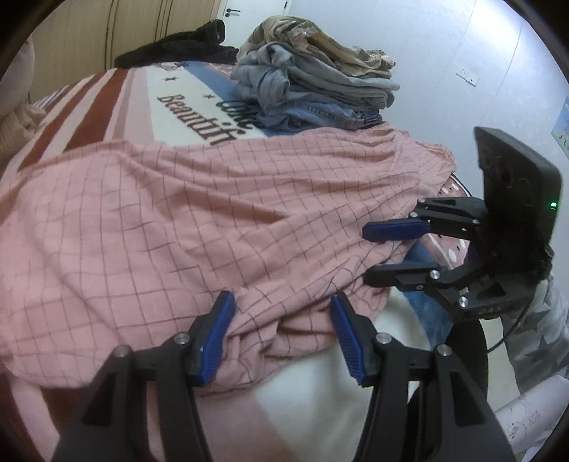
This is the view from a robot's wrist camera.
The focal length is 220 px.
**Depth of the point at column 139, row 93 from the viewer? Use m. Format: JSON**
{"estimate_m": 0.318}

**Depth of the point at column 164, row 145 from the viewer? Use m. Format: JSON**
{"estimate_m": 0.157}

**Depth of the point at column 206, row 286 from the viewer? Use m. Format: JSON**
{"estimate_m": 0.120}

